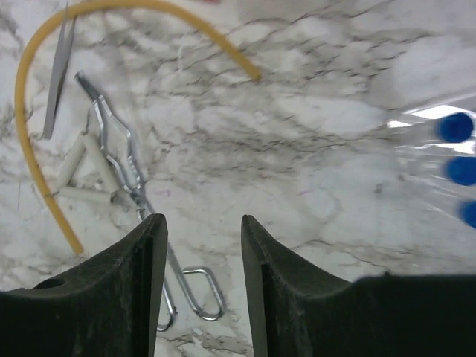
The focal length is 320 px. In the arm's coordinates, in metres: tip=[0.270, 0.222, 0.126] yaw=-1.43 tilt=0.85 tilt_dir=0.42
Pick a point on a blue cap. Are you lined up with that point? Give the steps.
Blue cap: at (454, 126)
Where the gripper would land if it went straight down: (251, 195)
Error right in the picture ≈ 0.107 m
Error up in the picture ≈ 0.041 m
Picture right, in the arm's axes = (cos(yaw), sin(yaw)) = (cos(-1.43), sin(-1.43)) = (0.140, -0.990)
Picture up, in the arm's axes = (-sin(yaw), cos(yaw)) = (0.990, 0.140)
Move = error right × picture right + error up × picture up = 0.107 × (0.140, -0.990) + 0.041 × (0.990, 0.140) = (0.056, -0.100) m
Goal = tip + move = (0.270, 0.222) + (0.056, -0.100) = (0.326, 0.122) m
Length of the move = √(0.056² + (-0.100)²) = 0.115 m
Lined up (within 0.02 m)? 0.115 ≥ 0.02, so no
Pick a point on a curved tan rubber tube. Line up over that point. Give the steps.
Curved tan rubber tube: at (47, 27)
Where the gripper would land if it went straight down: (251, 195)
Error right in the picture ≈ -0.187 m
Error up in the picture ≈ 0.150 m
Picture right, in the arm's axes = (cos(yaw), sin(yaw)) = (cos(-1.43), sin(-1.43)) = (0.140, -0.990)
Picture up, in the arm's axes = (-sin(yaw), cos(yaw)) = (0.990, 0.140)
Move = error right × picture right + error up × picture up = -0.187 × (0.140, -0.990) + 0.150 × (0.990, 0.140) = (0.122, 0.206) m
Goal = tip + move = (0.270, 0.222) + (0.122, 0.206) = (0.392, 0.428) m
Length of the move = √(0.122² + 0.206²) = 0.239 m
Already lined up (within 0.02 m)? 0.239 ≥ 0.02, so no
